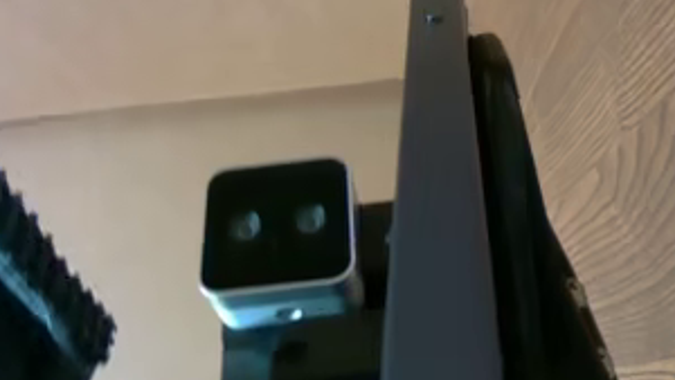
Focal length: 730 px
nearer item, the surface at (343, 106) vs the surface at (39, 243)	the surface at (39, 243)
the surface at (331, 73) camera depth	90.5 cm
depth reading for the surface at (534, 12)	48.8 cm
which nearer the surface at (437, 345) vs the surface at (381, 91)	the surface at (437, 345)
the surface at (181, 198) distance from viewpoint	95.6 cm
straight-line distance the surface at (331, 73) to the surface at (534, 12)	44.0 cm
